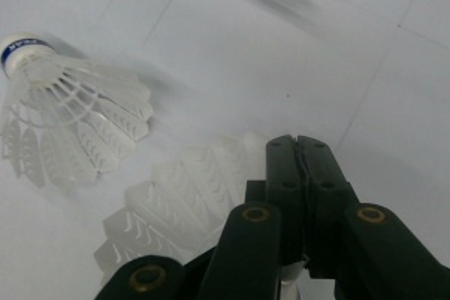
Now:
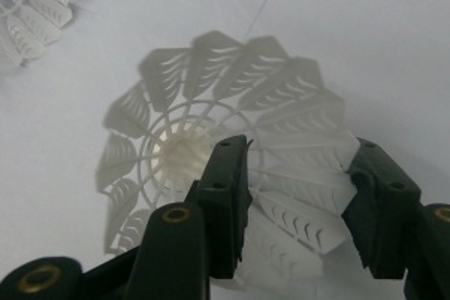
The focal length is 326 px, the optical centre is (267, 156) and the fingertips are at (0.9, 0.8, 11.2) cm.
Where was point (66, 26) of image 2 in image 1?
[141, 139]
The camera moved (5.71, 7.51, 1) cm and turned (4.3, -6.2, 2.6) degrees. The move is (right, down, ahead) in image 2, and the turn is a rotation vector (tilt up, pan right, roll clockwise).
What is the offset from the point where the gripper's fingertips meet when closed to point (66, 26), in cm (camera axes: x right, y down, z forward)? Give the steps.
In image 1: (141, 139)
Lens distortion: small
Without the rotation = (141, 139) rotated by (-4.3, 6.2, -2.6) degrees = (180, 168)
Disparity in y = 168 - 26 = 142 px
Pixels from centre = 168 - 156 = 12 px
Depth = (focal length × move down - pixels from centre × move ahead) / disparity = (326 × 7.51 - 12 × 1) / 142 = (2448.26 - 12) / 142 = 2436.26 / 142 = 17.2 cm
Right of the camera ≈ -10.8 cm
Down from the camera ≈ -7.0 cm
Offset = (right, down, depth) - fingertips = (-10.8, -7.0, 17.2) - (0.9, 0.8, 11.2) = (-11.7, -7.8, 6.0) cm
Is that point where the fingertips would close? no
